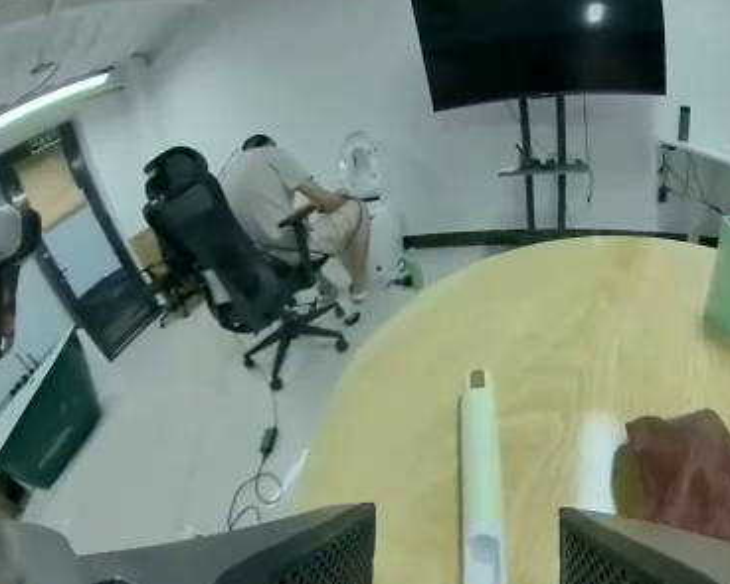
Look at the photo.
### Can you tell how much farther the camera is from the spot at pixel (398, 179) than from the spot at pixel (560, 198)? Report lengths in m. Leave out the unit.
1.11

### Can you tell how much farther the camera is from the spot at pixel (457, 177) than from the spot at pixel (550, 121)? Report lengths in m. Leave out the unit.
0.77

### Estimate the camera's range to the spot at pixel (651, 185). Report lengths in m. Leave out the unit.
2.02

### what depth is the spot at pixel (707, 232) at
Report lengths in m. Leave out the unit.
1.79

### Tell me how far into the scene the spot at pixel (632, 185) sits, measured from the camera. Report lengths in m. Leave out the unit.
2.13

